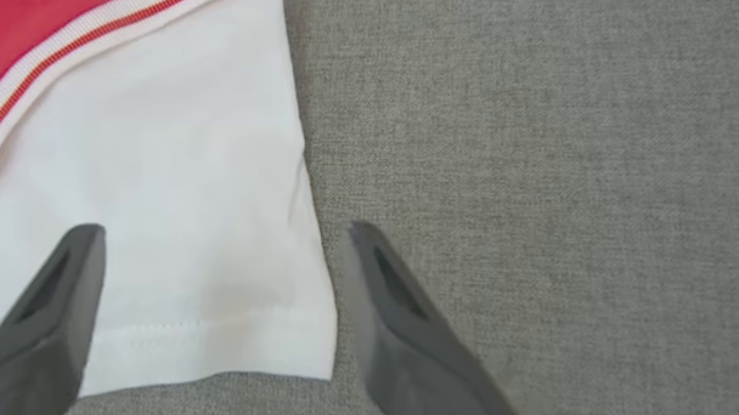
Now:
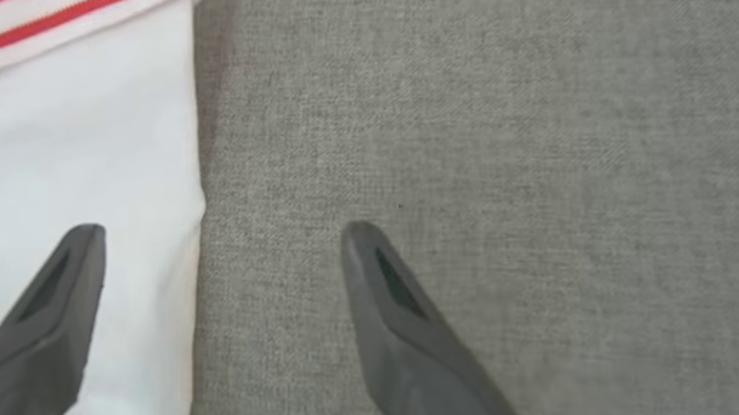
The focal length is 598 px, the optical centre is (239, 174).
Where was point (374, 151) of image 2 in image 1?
[373, 184]
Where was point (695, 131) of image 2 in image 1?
[644, 172]
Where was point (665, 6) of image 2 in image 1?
[625, 63]
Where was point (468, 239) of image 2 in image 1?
[448, 260]
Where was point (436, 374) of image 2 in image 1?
on the gripper
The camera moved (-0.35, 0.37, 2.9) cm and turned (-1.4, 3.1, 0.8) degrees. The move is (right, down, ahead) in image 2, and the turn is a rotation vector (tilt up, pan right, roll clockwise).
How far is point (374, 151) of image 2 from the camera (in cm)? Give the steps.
Match in image 1: (373, 184)
Lens distortion: small
Corrected for the turn = (373, 184) rotated by (1.4, -3.1, -0.8) degrees = (339, 168)
Shift in x = 339 - 374 = -35 px
Pixels from centre = 339 - 239 = 100 px
Depth = (focal length * move right - pixels from centre * move ahead) / shift = (598 * (-0.35) - 100 * 2.9) / (-35) = (-209.3 - 290) / (-35) = -499.3 / (-35) = 14.3 cm
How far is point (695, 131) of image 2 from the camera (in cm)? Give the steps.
Match in image 1: (644, 172)
Lens distortion: too large to triangulate
Depth by eye ≈ 12.5 cm
